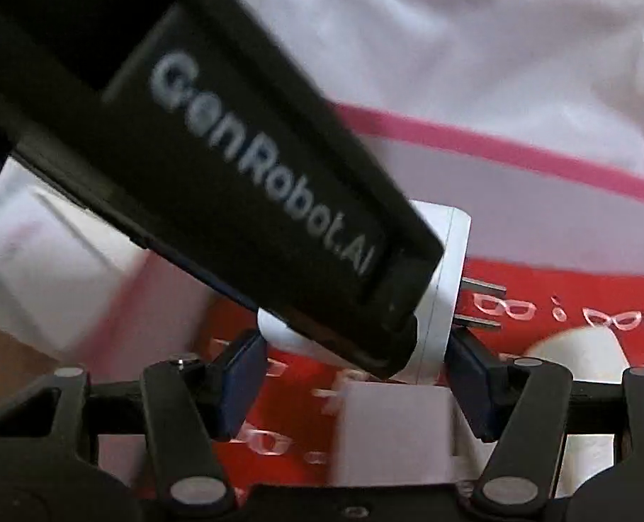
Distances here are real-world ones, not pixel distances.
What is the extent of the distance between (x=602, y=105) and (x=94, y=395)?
327mm

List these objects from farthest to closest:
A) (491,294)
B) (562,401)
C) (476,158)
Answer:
1. (491,294)
2. (476,158)
3. (562,401)

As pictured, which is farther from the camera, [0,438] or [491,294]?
[491,294]

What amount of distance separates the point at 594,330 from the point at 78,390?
0.815 feet

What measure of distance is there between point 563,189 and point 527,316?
0.246 ft

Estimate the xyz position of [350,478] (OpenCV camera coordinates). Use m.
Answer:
(0.011, 0.093, 0.211)

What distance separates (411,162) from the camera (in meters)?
0.253

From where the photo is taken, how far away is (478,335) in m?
0.267

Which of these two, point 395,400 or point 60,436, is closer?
point 60,436

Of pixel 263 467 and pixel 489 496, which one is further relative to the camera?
pixel 263 467

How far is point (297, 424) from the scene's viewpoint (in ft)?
0.797

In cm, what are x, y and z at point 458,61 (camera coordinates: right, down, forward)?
(8.7, -12.8, 31.3)

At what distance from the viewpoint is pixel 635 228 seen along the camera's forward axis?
0.800 ft

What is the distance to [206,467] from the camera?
64 mm

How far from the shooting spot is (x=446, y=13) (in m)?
0.289

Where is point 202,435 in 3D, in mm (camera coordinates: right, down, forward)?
(-17, 26, 73)

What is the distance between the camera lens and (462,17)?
28.7 cm

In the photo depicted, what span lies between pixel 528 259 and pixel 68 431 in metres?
0.269

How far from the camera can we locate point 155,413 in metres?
0.077

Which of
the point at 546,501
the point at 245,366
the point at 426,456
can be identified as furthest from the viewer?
the point at 426,456

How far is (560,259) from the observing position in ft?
0.922

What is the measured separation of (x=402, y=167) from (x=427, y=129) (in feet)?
0.092

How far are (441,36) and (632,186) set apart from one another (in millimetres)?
153
